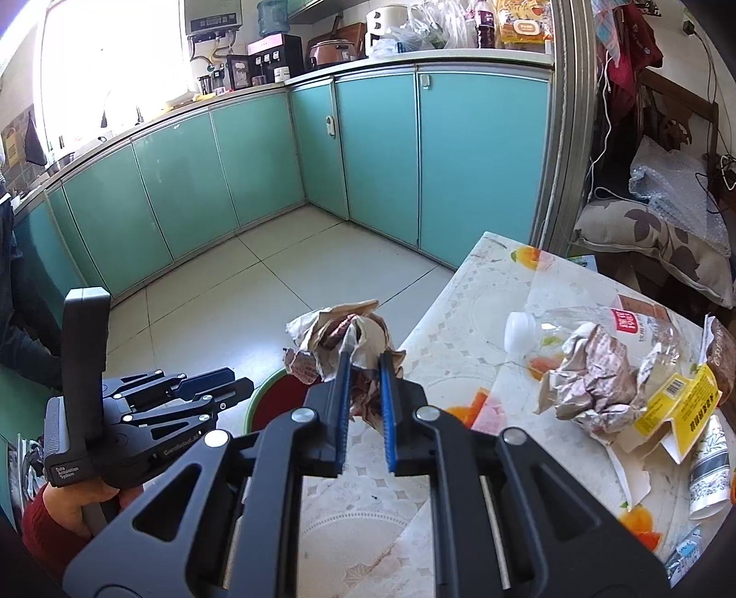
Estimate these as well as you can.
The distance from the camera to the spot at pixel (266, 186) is 137.7 cm.
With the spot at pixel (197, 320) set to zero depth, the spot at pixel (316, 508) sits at -79.0 cm.
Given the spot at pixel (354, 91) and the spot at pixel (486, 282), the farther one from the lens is the spot at pixel (354, 91).
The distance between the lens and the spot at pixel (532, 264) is 29.0 cm.
